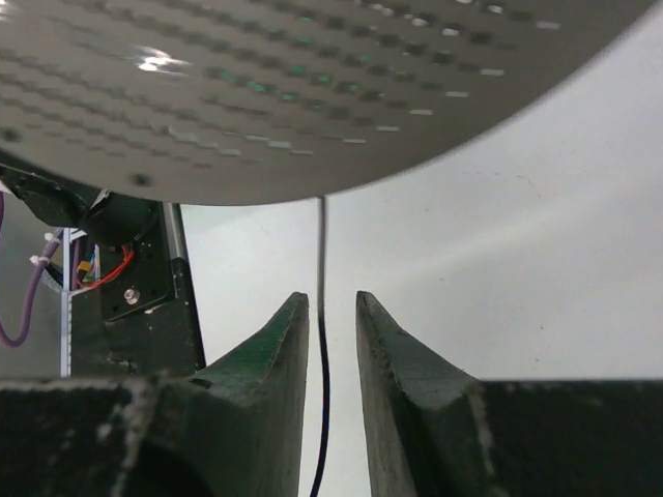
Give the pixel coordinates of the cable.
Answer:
(322,342)

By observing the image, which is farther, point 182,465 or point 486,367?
point 486,367

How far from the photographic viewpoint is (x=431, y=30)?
0.070 meters

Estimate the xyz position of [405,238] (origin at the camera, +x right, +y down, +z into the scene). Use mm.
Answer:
(63, -8, 381)

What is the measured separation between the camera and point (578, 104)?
402 mm

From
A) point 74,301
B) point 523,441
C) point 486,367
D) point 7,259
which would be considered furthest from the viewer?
point 7,259

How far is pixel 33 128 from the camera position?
90 millimetres

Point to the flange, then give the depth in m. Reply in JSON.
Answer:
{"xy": [253, 93], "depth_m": 0.079}

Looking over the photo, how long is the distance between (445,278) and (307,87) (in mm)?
299

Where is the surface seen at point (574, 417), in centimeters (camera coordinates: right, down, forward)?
(1.8, 1.3, 3.3)

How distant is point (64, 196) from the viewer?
1.111 ft

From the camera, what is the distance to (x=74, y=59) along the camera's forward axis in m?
0.079

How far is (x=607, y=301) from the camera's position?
318mm

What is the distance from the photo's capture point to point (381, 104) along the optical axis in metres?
0.078

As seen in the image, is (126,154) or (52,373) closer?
(126,154)

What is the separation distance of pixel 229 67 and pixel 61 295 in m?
0.453

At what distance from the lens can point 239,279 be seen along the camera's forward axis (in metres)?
0.404

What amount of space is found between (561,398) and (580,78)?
0.471m

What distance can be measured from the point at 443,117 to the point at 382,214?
0.320 m
